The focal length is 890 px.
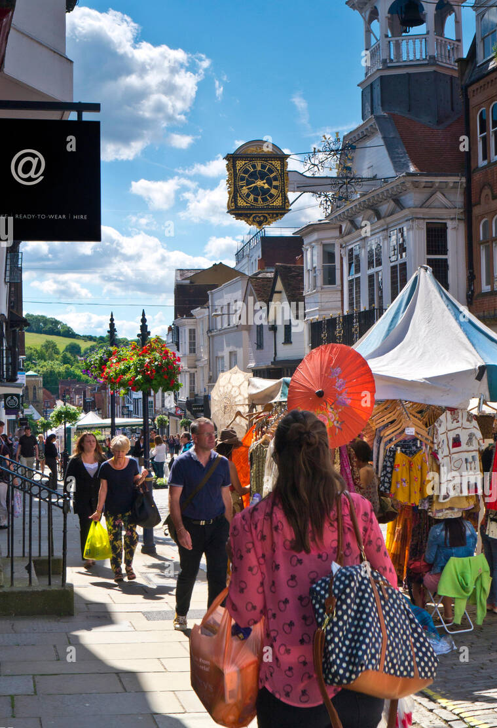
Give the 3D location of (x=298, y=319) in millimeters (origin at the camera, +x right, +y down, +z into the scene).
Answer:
(2752, -2450, 48220)

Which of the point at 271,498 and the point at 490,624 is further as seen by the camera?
the point at 490,624

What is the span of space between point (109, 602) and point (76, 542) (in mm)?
5771

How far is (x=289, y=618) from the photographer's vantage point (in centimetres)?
348

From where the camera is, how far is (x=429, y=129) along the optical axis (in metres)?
30.7

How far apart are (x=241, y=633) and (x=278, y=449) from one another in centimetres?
74

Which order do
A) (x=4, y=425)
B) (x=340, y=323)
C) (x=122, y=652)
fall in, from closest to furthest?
(x=122, y=652) → (x=4, y=425) → (x=340, y=323)

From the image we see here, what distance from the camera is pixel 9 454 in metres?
19.4

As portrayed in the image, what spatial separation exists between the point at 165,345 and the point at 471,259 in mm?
13404

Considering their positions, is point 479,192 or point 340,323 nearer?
point 479,192

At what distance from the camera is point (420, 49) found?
3135cm

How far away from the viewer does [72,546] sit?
46.9 ft

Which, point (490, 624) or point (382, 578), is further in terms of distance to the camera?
point (490, 624)

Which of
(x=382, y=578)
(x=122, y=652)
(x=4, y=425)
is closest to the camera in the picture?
(x=382, y=578)

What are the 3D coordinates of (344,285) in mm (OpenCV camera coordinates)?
(3804, -3093, 34863)

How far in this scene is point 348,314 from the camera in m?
33.3

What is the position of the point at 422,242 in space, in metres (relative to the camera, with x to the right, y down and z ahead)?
(5.55, -3.87, 28.04)

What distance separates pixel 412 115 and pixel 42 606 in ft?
87.5

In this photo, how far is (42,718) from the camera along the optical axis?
18.2ft

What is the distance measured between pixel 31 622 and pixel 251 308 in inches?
1816

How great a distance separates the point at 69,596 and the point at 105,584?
2.04 metres

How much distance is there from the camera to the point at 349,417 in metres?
8.07

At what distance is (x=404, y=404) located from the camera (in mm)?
9468
